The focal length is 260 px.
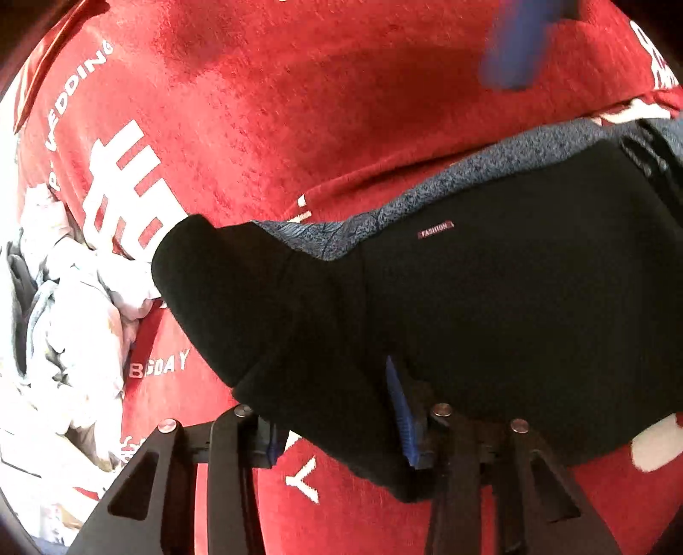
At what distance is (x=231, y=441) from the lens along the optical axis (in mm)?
64

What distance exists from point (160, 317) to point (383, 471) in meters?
0.407

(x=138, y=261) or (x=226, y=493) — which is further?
(x=138, y=261)

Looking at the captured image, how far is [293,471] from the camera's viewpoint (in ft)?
0.491

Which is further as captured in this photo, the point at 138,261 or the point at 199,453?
the point at 138,261

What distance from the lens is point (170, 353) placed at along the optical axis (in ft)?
0.980

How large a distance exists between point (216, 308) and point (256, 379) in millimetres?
24

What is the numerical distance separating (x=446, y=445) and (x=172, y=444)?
8.5 cm

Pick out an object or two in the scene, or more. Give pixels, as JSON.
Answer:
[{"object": "black pants", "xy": [491, 308]}, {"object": "grey-blue garment", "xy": [432, 188]}]

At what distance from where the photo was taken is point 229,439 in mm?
65

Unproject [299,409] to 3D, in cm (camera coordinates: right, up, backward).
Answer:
(-1.3, -3.8, -7.8)

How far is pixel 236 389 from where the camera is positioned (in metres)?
0.072

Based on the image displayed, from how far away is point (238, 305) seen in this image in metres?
0.072

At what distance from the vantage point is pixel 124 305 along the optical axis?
0.329m

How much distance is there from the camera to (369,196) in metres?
0.227

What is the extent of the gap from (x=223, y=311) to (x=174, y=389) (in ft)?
0.941

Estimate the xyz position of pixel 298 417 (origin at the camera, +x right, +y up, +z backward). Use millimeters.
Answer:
(-13, -42, -78)

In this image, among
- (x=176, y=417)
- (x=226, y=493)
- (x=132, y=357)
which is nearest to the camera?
(x=226, y=493)
